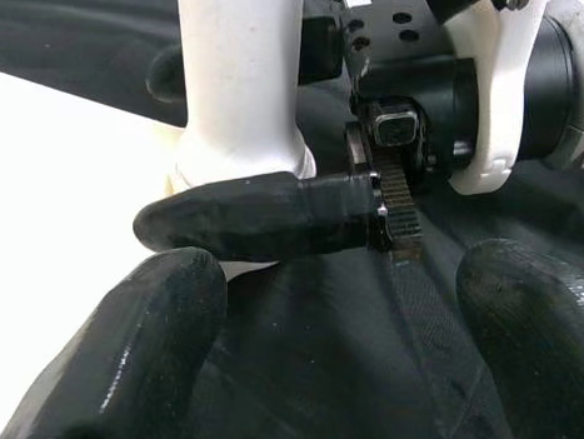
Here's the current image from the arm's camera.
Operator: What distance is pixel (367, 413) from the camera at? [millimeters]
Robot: About 152 millimetres
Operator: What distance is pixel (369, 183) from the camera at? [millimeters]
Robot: About 138 millimetres
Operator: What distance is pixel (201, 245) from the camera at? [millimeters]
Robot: About 141 millimetres
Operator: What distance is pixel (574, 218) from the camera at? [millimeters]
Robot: About 216 millimetres
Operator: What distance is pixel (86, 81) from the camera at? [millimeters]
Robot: About 235 millimetres
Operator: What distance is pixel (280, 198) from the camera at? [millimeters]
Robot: About 134 millimetres
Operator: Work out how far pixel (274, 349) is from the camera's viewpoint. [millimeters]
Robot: About 164 millimetres
